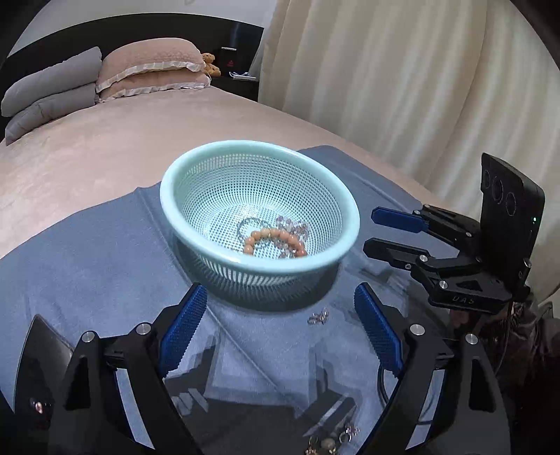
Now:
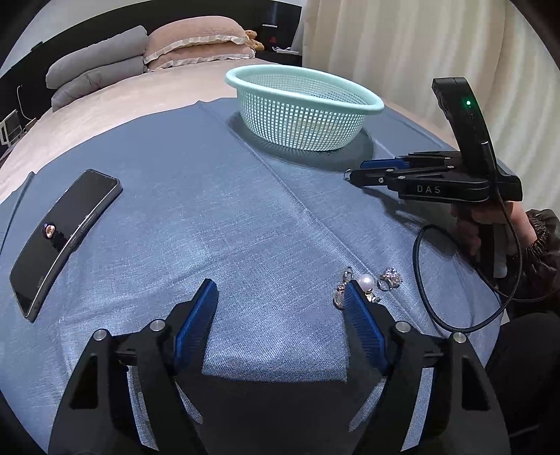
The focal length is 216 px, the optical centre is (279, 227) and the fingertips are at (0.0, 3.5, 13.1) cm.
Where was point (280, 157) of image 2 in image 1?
[238, 305]
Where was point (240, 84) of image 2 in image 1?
[175, 228]
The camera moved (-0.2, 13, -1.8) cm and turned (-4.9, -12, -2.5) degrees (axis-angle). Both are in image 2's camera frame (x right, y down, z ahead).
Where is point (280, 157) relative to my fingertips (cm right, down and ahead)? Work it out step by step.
Match in image 1: (238, 305)
Lens distortion: small
Corrected for the turn = (238, 305) rotated by (4.9, 12, 2.5) degrees = (281, 283)
Parallax in y = 283 - 157 = 126 px
Pixels from centre = 283 - 227 = 56 px
Depth = (focal length × move down - pixels from centre × move ahead) / parallax = (216 × 13 - 56 × (-1.8)) / 126 = (2808 - (-100.8)) / 126 = 2908.8 / 126 = 23.1 cm
Right of the camera ≈ 0.2 cm
Down from the camera ≈ -7.8 cm
Offset = (right, down, depth) - fingertips = (0.2, -7.8, 23.1) - (0.0, 3.5, 13.1) = (0.2, -11.3, 10.0) cm
Is that point where the fingertips would close? no
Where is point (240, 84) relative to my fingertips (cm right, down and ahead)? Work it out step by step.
Match in image 1: (175, 228)
Lens distortion: too large to triangulate
Estimated depth ≈ 18.1 cm
Right of the camera ≈ -3.9 cm
Down from the camera ≈ -14.4 cm
Offset = (right, down, depth) - fingertips = (-3.9, -14.4, 18.1) - (0.0, 3.5, 13.1) = (-3.9, -17.9, 5.0) cm
Is that point where the fingertips would close? no
